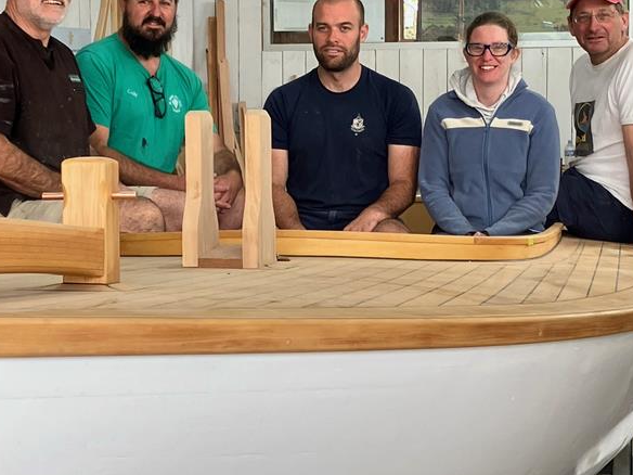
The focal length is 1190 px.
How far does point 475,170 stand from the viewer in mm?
3304

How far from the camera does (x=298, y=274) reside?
2.44 meters

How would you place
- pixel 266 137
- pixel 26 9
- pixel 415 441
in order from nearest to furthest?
1. pixel 415 441
2. pixel 266 137
3. pixel 26 9

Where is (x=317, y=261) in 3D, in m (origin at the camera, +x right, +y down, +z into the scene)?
(0.00, 0.06, 2.71)

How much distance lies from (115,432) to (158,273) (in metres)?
0.69

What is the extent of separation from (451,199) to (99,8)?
255cm

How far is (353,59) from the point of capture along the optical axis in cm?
375

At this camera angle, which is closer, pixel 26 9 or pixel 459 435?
pixel 459 435

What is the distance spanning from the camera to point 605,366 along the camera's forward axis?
2225 millimetres

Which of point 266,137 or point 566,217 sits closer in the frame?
point 266,137

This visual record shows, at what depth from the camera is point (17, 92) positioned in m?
3.13

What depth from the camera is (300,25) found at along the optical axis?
21.0 feet

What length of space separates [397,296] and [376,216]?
4.57 ft

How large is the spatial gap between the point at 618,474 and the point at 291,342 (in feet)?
4.81

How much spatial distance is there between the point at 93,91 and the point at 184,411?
2097mm

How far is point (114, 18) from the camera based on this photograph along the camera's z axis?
5347 mm

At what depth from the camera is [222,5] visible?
21.1 ft

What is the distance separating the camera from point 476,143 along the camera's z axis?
10.8ft

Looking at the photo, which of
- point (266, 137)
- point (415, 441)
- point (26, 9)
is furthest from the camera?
point (26, 9)

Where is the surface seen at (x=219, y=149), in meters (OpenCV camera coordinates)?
(-0.31, -0.29, 3.83)

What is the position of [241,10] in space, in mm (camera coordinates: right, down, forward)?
(-413, -1245, 6461)

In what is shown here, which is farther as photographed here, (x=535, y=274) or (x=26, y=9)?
(x=26, y=9)

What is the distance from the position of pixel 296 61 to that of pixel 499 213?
330 cm
